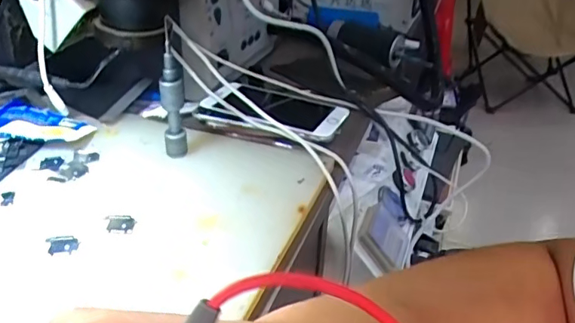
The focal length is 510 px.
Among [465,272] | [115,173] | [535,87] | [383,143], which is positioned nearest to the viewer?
[465,272]

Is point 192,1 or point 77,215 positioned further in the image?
point 192,1

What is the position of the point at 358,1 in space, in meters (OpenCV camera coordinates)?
(0.103, -0.235, 0.753)

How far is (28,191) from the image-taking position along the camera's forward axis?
0.373 meters

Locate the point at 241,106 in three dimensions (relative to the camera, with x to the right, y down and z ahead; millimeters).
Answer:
(-40, -49, 451)

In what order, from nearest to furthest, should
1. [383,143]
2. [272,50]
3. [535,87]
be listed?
1. [383,143]
2. [272,50]
3. [535,87]

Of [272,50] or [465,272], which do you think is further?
[272,50]

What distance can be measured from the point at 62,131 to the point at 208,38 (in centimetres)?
15.5

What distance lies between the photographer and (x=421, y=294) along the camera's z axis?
261mm

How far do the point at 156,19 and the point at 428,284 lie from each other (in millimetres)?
282

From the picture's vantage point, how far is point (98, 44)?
0.416 meters

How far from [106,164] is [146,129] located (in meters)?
0.066

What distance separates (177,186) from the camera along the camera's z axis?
1.285 feet

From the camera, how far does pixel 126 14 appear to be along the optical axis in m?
0.399

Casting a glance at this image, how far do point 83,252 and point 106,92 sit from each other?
0.253m

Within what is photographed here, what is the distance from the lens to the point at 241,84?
0.530 m

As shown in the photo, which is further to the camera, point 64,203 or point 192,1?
point 192,1

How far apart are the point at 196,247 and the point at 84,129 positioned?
18.7 centimetres

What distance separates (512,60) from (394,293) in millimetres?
2467

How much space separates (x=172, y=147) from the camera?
41.8cm

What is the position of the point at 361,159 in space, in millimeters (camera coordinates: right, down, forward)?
(80, -2, 556)

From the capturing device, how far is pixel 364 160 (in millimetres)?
554

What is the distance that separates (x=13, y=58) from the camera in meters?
0.437
